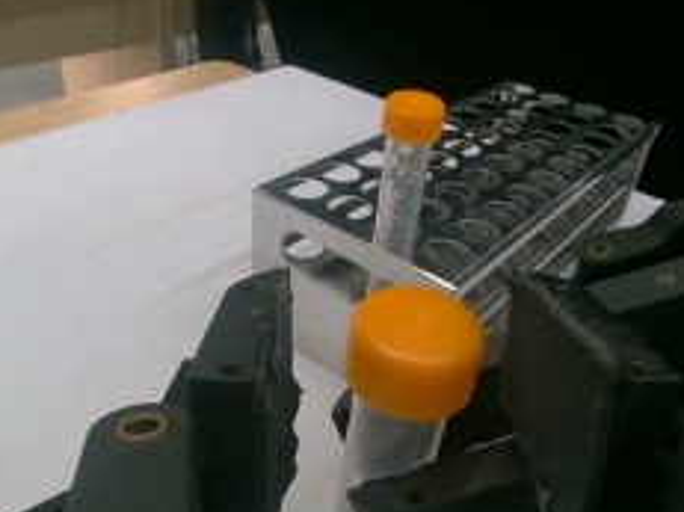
Distance to the camera of the perforated metal rack at (537,158), compared with the orange cap at (416,335): farther.
Carrying the orange cap at (416,335) to the perforated metal rack at (537,158) means a horizontal move to the right in the frame.
the on-screen vertical direction for getting the orange cap at (416,335) to the perforated metal rack at (537,158) is up
